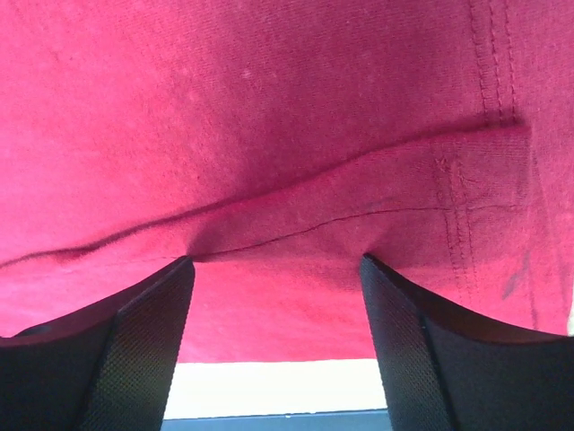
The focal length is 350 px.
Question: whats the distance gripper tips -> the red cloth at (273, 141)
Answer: 5.6 cm

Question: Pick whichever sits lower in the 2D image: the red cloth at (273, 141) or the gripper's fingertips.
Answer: the gripper's fingertips

